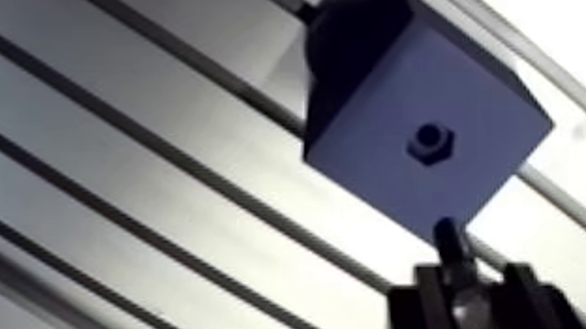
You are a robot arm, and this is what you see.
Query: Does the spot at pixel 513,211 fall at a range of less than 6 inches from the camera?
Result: no
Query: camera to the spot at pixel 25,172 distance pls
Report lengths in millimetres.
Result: about 379 millimetres
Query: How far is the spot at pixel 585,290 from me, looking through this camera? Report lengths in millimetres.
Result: about 391 millimetres
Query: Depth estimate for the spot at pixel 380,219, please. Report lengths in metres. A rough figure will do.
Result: about 0.38 metres
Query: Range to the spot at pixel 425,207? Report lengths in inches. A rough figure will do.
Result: about 12 inches
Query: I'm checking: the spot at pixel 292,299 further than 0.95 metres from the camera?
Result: no
